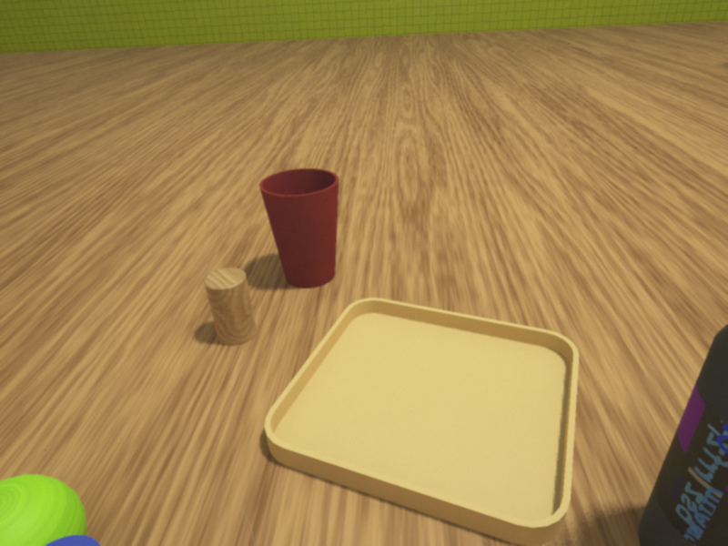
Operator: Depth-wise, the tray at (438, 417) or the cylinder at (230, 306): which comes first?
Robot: The tray
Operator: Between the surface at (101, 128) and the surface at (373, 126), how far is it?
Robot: Around 26.7 inches
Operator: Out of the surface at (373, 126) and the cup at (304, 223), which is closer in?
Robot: The cup at (304, 223)
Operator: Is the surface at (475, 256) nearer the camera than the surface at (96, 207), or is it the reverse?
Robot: The surface at (475, 256)
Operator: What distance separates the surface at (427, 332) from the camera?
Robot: Around 17.7 inches
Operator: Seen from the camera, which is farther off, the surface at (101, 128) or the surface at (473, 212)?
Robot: The surface at (101, 128)
